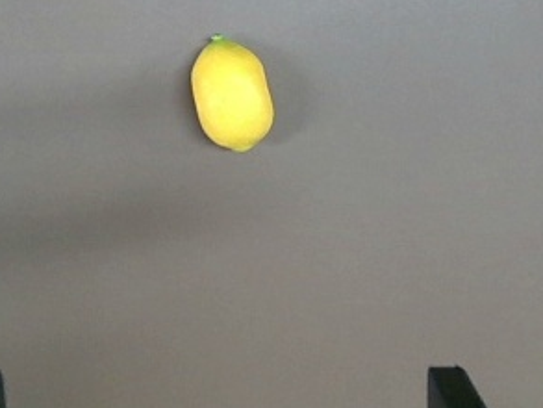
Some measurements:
Input: Between the spot at (86, 394) and the spot at (219, 119), what's closest to the camera?
Output: The spot at (219, 119)
